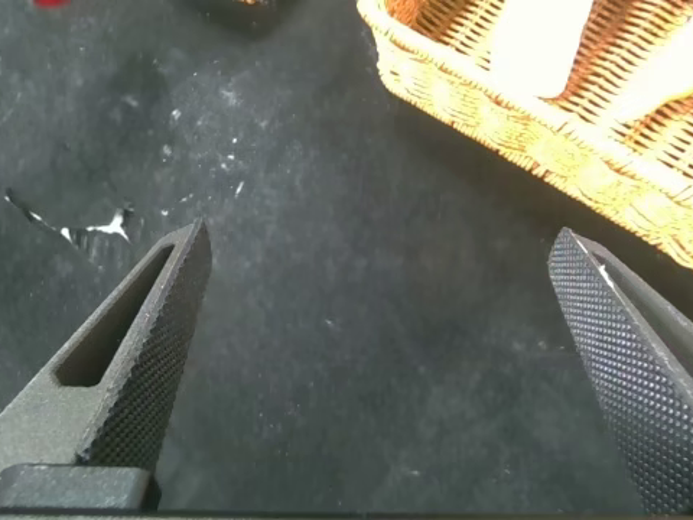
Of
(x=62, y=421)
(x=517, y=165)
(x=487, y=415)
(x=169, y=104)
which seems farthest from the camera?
(x=169, y=104)

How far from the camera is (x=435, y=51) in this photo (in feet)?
0.752

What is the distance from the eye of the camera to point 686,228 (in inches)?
8.41

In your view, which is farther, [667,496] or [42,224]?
[42,224]

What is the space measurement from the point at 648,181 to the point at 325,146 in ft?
0.603

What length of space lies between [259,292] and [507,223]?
0.155m

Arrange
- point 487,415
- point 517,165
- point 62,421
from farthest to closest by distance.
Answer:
1. point 517,165
2. point 487,415
3. point 62,421

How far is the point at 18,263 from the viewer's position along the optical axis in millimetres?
350

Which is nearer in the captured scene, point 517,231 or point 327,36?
point 517,231

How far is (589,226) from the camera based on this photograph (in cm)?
25.6

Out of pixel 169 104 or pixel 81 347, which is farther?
pixel 169 104

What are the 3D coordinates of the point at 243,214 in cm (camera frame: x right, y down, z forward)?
(-6.8, -3.0, 31.2)

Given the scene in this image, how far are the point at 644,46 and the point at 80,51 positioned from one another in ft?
1.339

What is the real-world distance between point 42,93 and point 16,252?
134mm

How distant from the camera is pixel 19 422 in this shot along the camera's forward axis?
0.072 meters

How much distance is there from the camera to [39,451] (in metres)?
0.068

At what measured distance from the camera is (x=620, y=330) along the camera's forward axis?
0.088 m

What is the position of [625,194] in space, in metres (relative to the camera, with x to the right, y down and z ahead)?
(0.133, -0.031, 0.223)

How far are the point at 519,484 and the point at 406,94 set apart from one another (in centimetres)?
23.1

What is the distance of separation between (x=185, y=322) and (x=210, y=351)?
19.6 cm

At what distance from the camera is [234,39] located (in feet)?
1.135

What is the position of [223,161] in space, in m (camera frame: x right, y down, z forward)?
(-0.085, -0.068, 0.325)

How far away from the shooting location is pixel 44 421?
7.2 cm
